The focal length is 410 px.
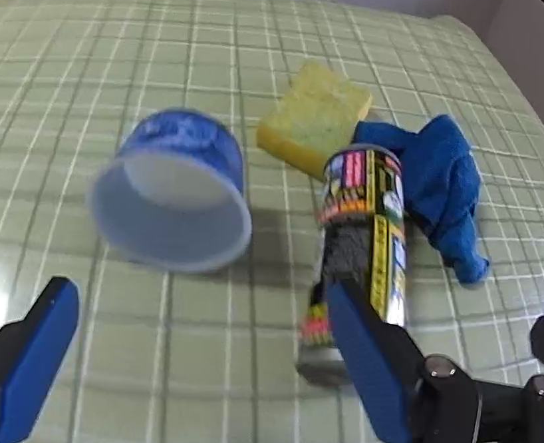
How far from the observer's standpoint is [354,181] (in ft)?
0.719

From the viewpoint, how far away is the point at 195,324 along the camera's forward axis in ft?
0.671

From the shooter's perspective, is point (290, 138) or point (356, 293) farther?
point (290, 138)

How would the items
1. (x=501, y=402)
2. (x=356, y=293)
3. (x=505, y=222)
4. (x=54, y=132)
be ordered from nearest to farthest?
(x=501, y=402)
(x=356, y=293)
(x=54, y=132)
(x=505, y=222)

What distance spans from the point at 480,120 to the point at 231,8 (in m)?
0.291

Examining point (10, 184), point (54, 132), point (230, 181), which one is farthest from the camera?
point (54, 132)

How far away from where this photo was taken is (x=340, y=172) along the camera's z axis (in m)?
0.228

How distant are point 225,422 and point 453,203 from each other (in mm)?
192

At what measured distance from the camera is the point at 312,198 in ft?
0.877

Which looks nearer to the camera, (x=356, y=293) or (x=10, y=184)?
(x=356, y=293)

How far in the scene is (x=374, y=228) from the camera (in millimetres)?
201

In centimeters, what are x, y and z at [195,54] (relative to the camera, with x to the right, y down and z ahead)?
(-6.5, -14.9, 33.8)

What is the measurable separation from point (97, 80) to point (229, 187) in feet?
0.620

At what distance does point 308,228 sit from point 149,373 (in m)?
0.127

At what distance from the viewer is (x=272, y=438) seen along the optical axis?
7.08 inches

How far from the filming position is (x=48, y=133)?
0.821ft

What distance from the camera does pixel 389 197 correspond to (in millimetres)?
215

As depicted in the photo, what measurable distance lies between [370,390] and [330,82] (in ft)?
0.884

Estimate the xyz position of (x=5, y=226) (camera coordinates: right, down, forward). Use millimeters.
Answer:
(-157, 6, 205)

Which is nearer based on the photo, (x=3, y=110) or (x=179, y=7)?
(x=3, y=110)

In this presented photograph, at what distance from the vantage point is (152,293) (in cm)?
20.8

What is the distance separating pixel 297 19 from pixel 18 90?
29.9 cm

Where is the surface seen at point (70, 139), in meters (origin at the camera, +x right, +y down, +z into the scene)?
(-0.138, -0.055, 0.252)
